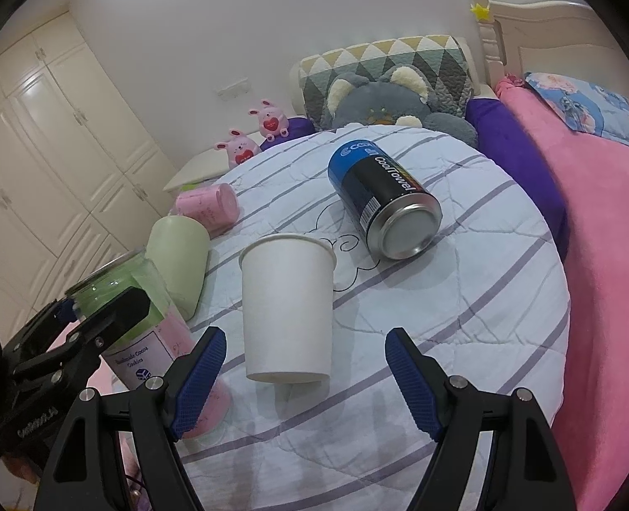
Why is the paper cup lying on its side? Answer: It isn't lying on its side; the paper cup is standing on the table.
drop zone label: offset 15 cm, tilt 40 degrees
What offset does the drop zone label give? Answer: The label gives an offset of 15 cm.
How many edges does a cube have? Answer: Twelve edges
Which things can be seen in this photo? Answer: There is a paper cup, a can, a jar, a round table, some plush toys, a bed, cupboards and a black gripper.
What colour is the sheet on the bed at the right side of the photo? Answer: Pink
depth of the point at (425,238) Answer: around 182 mm
